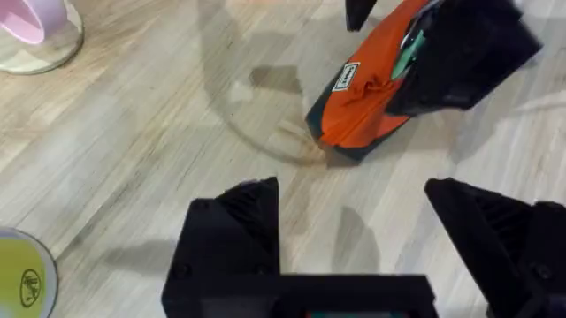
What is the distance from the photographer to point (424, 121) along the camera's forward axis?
389 millimetres

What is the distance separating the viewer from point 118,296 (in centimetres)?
28.2

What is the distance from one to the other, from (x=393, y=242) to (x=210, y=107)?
0.790ft

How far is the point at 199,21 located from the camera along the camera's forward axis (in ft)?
1.229

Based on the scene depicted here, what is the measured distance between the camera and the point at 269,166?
339mm

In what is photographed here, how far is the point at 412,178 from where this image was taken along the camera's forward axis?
1.195 ft

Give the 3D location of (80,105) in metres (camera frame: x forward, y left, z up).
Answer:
(0.323, 0.201, 0.057)

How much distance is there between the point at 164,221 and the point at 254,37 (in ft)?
0.758

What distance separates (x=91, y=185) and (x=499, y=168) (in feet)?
1.478

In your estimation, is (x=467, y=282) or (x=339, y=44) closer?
(x=467, y=282)

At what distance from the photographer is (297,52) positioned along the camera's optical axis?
38.6 centimetres

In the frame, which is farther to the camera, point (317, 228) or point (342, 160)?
point (342, 160)

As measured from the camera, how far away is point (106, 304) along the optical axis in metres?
0.278

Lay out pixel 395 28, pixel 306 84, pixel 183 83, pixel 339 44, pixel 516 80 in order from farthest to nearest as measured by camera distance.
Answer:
1. pixel 516 80
2. pixel 339 44
3. pixel 306 84
4. pixel 183 83
5. pixel 395 28

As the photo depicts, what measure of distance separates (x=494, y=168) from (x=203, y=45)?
0.373 meters

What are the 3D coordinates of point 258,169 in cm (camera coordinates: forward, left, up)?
(33.6, 2.3, -0.7)

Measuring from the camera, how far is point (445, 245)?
0.348 meters
